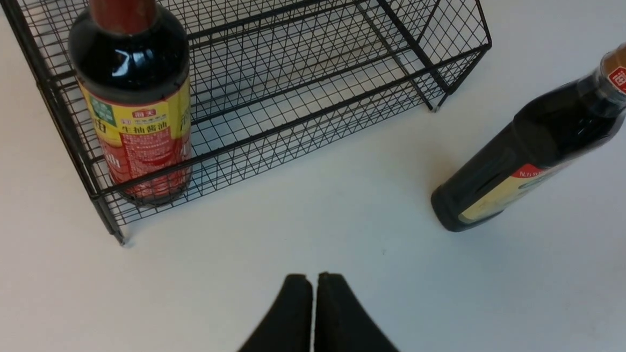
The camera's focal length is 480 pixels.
[request] Please tell me whether pixel x=131, y=169 or pixel x=164, y=50 is farther from the camera. Reply in plain English.
[reply] Pixel x=131, y=169 is further.
[request] Please estimate how far pixel x=250, y=305 lies from pixel x=164, y=50. Reply in plain English.
[reply] approx 242 mm
[request] Please compute the straight-line distance between pixel x=131, y=169 and pixel x=44, y=107. Reply in plain English.
[reply] That's roughly 191 mm.
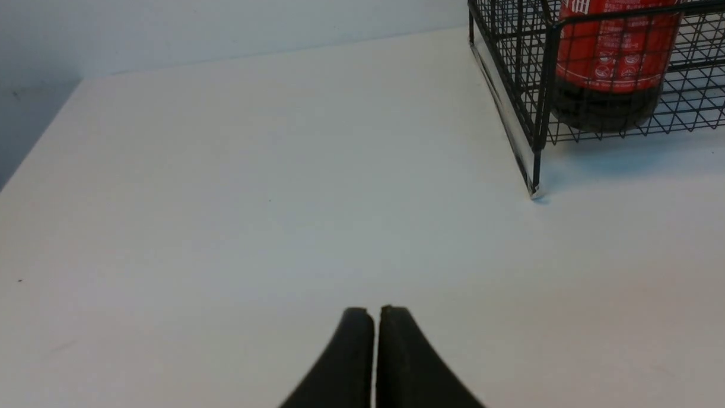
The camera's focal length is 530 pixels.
[request] Please tell me whether pixel x=611, y=54 or pixel x=289, y=115 is farther from the camera. Reply in plain English.
[reply] Pixel x=289, y=115 is further.
[request] Please estimate how far pixel x=604, y=144 lies from pixel x=289, y=115. Reply in plain English.
[reply] approx 248 mm
[request] Please compute the straight-line distance between pixel x=38, y=35 and pixel x=611, y=54. Reply in plain English.
[reply] That's roughly 519 mm.
